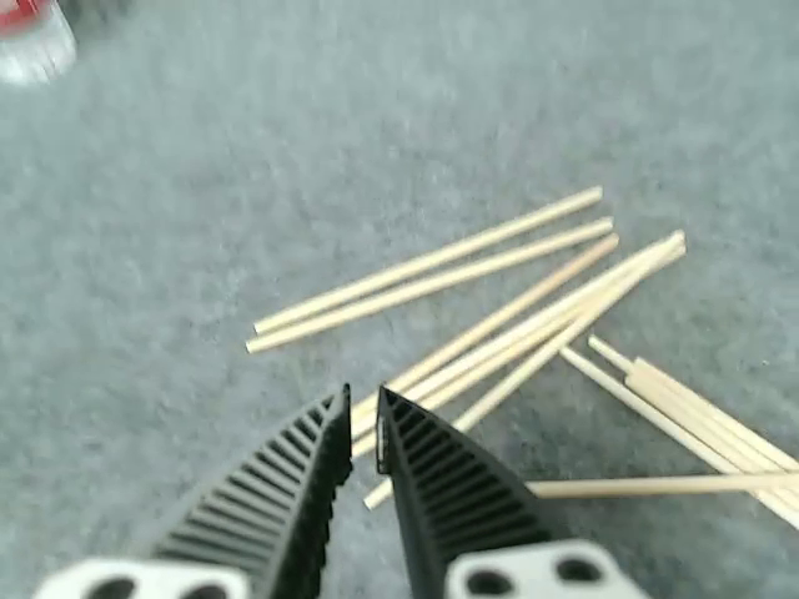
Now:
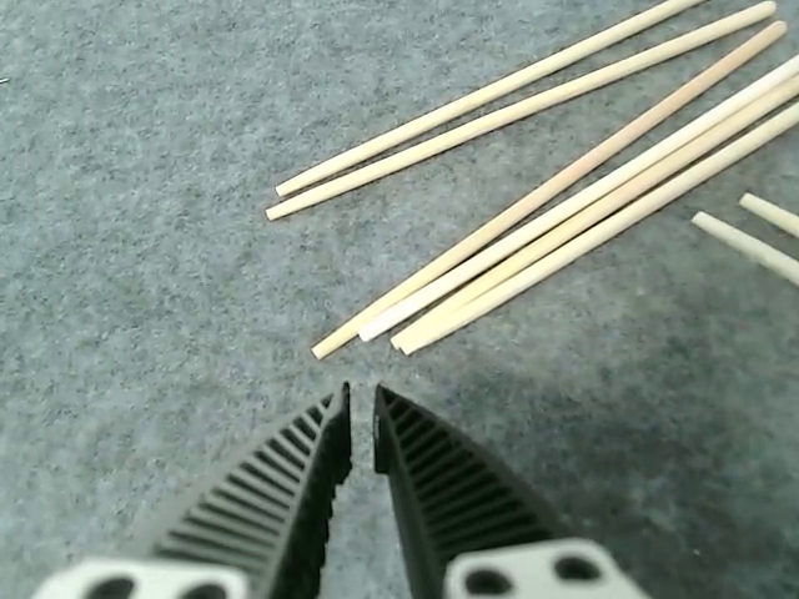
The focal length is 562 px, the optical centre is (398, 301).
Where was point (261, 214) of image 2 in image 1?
[242, 346]
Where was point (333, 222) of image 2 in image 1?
[298, 358]
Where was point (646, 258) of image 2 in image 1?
[521, 402]
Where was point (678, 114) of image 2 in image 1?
[549, 296]
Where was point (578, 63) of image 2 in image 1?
[483, 250]
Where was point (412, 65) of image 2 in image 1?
[362, 235]
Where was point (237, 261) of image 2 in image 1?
[221, 384]
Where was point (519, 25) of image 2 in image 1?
[442, 213]
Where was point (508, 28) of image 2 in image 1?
[434, 214]
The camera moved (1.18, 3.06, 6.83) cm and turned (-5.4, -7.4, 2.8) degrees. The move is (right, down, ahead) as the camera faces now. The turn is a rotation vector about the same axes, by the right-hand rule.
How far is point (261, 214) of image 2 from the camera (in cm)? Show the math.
In image 1: (242, 346)
Lens distortion: small
Corrected for the turn = (242, 346) rotated by (5.4, 7.4, -2.8) degrees = (319, 298)
Parallax in y = 298 − 214 = 84 px
Pixels from centre = 298 − 301 = -3 px
Depth = (focal length × move down − pixels from centre × move ahead) / parallax = (562 × 3.06 − (-3) × 6.83) / 84 = (1719.72 − (-20.49)) / 84 = 1740.21 / 84 = 20.7 cm
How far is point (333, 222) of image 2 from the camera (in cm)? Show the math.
In image 1: (298, 358)
Lens distortion: small
Corrected for the turn = (298, 358) rotated by (5.4, 7.4, -2.8) degrees = (374, 307)
Parallax in y = 307 − 222 = 85 px
Pixels from centre = 307 − 301 = 6 px
Depth = (focal length × move down − pixels from centre × move ahead) / parallax = (562 × 3.06 − 6 × 6.83) / 85 = (1719.72 − 40.98) / 85 = 1678.74 / 85 = 19.7 cm
